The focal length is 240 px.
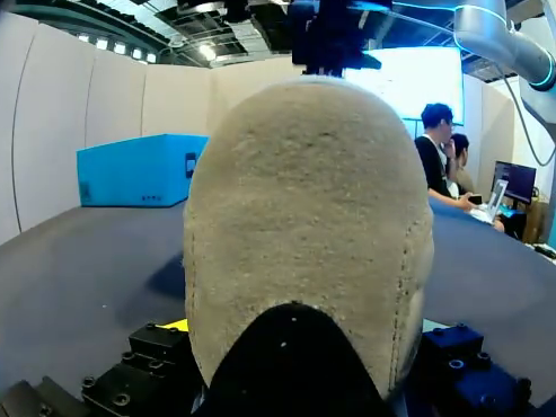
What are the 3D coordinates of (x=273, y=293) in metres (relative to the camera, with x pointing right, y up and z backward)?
(-0.002, -0.024, -0.064)

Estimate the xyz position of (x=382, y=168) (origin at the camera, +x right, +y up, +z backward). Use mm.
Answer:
(31, 12, -66)

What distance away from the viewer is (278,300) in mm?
64

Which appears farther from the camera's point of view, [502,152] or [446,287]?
[502,152]

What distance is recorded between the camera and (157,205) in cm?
43.1

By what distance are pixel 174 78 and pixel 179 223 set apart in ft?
8.759

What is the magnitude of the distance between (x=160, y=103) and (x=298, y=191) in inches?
111.82

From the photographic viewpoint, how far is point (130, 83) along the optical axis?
1.892m

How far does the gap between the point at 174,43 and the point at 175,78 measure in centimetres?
203.8

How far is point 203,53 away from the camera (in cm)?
383.4

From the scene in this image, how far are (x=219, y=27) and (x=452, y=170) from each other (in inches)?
161.45

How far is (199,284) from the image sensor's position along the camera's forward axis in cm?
7.1

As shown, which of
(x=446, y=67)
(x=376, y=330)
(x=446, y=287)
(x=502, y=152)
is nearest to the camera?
(x=376, y=330)

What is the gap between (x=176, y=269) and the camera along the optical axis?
0.679 ft

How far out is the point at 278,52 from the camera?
13.273 feet

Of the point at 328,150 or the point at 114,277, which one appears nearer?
the point at 328,150

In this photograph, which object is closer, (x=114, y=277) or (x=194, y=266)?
(x=194, y=266)

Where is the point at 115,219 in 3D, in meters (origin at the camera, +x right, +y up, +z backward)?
(-0.297, -0.014, -0.360)

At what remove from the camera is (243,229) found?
0.069m

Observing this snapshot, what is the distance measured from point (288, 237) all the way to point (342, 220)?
16mm

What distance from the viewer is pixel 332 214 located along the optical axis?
0.066 metres

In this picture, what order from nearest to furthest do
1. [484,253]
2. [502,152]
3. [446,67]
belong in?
[484,253]
[446,67]
[502,152]
